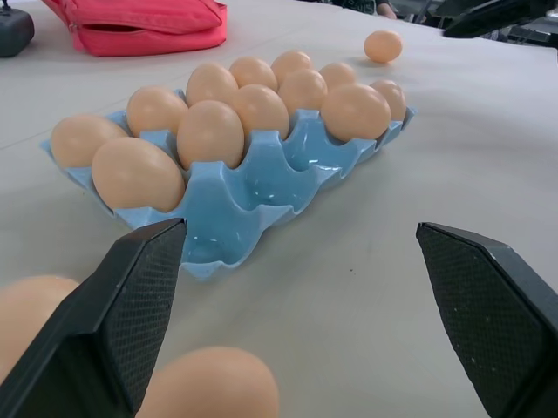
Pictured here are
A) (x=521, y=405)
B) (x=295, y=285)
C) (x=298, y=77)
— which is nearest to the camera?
(x=521, y=405)

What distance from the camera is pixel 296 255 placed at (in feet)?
0.58

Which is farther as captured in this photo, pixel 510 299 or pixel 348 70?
pixel 348 70

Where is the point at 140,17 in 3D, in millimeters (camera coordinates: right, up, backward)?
(-154, 216, -381)

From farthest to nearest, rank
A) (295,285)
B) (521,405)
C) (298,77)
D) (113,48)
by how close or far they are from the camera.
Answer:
(113,48) → (298,77) → (295,285) → (521,405)

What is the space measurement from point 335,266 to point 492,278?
104mm

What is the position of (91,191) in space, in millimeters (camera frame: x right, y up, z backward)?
(-90, 9, -165)

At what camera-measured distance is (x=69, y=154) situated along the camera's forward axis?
0.17 m

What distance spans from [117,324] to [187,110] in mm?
169

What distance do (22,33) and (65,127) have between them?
292 mm

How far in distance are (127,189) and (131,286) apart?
10.3 cm

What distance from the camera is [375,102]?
21.7cm

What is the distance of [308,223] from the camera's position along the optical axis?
19.8 cm

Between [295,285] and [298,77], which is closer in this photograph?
[295,285]

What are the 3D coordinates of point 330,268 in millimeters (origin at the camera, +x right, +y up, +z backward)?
(25, -29, -169)

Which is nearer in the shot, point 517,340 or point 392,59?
point 517,340

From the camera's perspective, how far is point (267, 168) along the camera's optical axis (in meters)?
0.19

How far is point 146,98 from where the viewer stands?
0.20 metres

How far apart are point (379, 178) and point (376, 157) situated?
2.7 cm

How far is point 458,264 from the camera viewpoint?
81mm

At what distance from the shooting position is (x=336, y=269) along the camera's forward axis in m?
0.17

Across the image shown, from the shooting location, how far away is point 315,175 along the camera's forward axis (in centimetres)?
18.1

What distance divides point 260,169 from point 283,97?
0.211 feet
